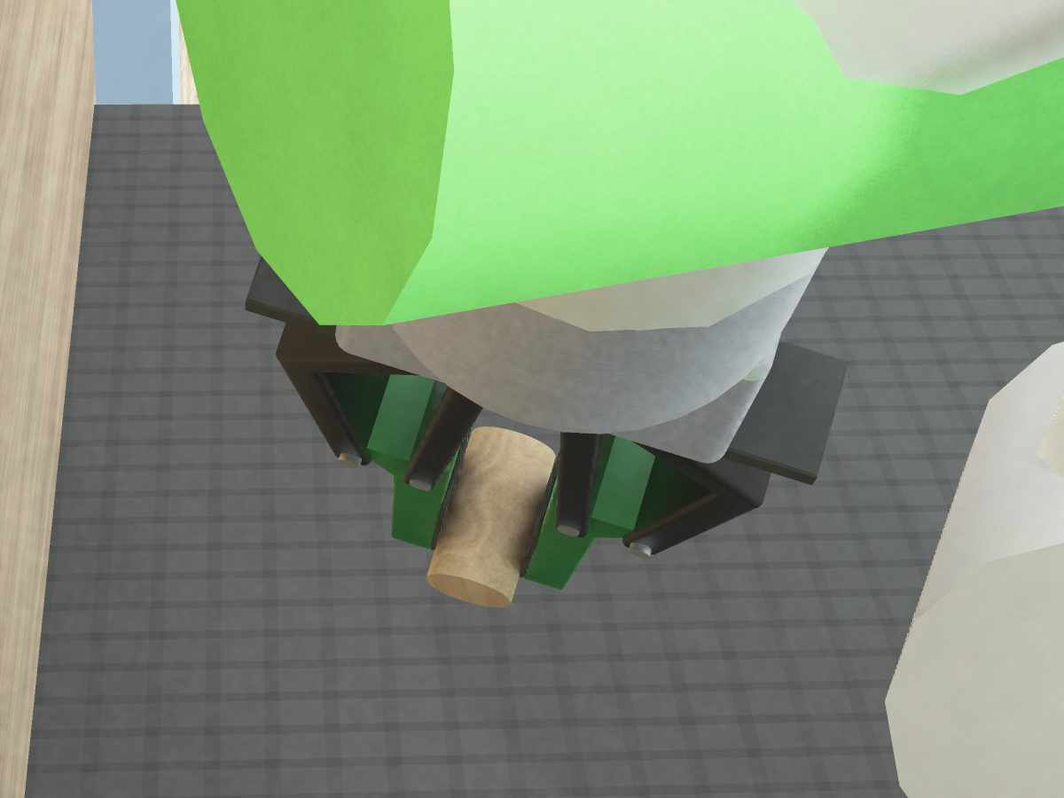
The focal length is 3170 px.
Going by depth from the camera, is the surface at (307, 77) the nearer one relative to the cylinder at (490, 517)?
yes

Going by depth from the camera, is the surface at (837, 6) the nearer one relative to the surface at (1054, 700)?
yes

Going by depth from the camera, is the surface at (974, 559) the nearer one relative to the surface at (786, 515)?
yes

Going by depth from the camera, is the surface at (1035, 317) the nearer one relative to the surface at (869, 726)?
no

